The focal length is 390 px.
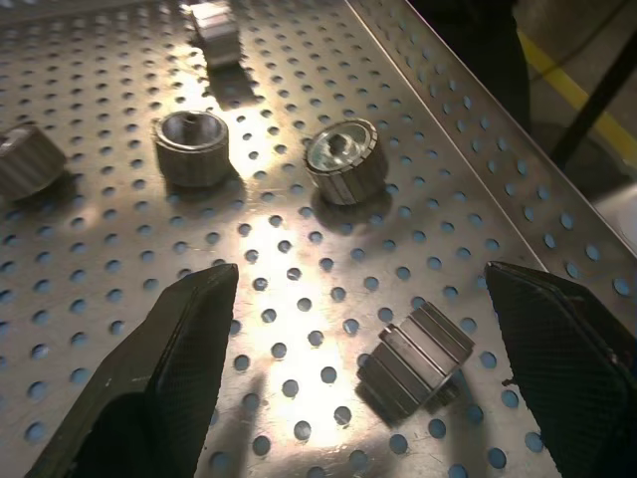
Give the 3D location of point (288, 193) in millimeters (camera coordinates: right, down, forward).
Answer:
(-15, -24, 188)

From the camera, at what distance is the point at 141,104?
8.86 inches

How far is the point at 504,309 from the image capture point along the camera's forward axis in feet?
0.310

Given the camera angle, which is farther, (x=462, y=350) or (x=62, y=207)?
(x=62, y=207)

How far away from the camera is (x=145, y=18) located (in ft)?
0.888

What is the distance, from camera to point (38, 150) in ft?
0.571

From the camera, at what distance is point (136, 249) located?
17.4cm

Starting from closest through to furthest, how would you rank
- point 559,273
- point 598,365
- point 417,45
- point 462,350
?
point 598,365 → point 462,350 → point 559,273 → point 417,45

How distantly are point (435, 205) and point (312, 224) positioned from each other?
59mm

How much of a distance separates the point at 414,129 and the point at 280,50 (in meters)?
0.107

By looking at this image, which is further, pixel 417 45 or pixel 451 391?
pixel 417 45

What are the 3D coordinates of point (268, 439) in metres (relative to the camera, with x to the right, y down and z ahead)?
(-0.017, 0.068, 0.133)

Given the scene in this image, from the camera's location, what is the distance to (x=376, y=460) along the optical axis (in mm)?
127

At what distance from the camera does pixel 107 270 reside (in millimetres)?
169

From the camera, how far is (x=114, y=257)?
0.172 m

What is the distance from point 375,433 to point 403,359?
0.034 meters

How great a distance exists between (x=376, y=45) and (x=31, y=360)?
24.9 cm

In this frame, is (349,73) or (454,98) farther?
(349,73)

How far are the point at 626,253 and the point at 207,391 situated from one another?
0.154 metres

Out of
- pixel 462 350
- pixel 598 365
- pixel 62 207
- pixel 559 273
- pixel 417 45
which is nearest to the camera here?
pixel 598 365

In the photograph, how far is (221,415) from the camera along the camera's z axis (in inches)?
5.41

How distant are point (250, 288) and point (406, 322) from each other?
0.224 ft

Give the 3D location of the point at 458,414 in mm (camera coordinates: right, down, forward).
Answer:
(48, 59, 133)
